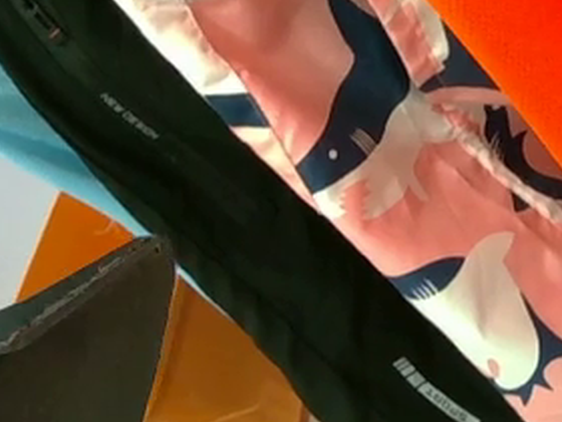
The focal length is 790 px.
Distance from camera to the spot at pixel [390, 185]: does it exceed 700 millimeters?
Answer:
no
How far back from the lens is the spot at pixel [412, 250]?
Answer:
314 millimeters
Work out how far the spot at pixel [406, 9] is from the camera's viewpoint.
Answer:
283 millimeters
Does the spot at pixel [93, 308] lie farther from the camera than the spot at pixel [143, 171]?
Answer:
no
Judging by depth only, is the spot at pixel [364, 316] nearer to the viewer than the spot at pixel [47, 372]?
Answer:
no
